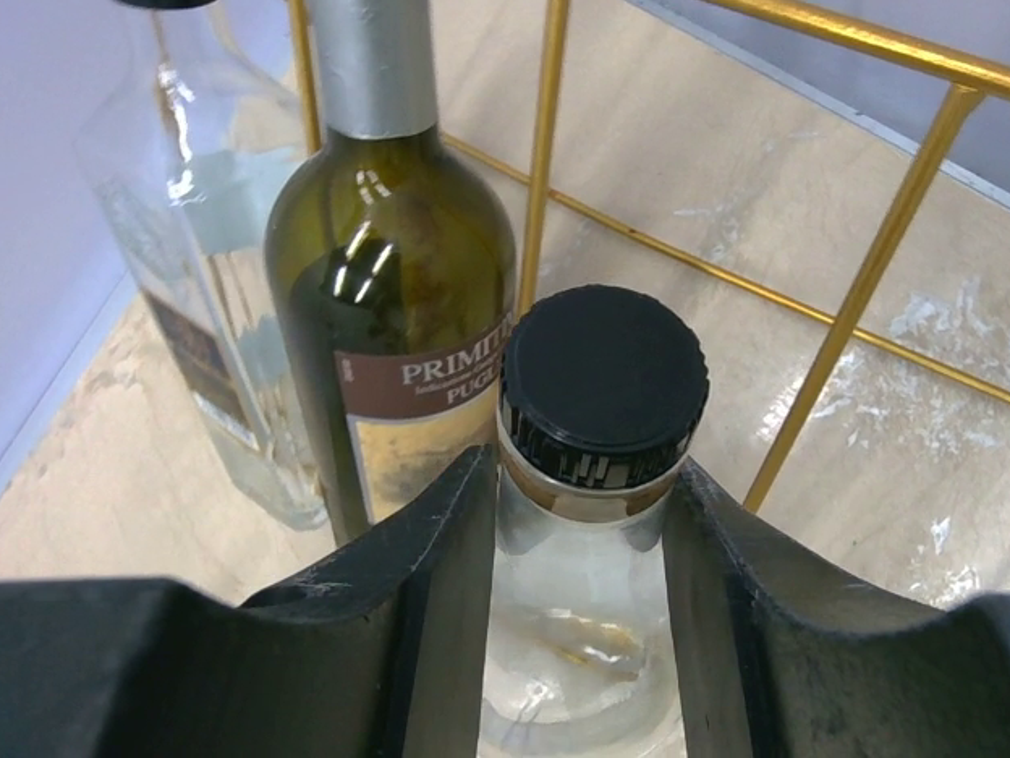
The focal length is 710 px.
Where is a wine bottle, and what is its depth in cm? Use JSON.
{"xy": [390, 251], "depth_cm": 18.6}
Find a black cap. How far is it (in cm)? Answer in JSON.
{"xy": [606, 370], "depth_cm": 10.0}
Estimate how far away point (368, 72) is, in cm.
16.2
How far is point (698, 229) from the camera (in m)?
0.34
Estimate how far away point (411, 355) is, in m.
0.20
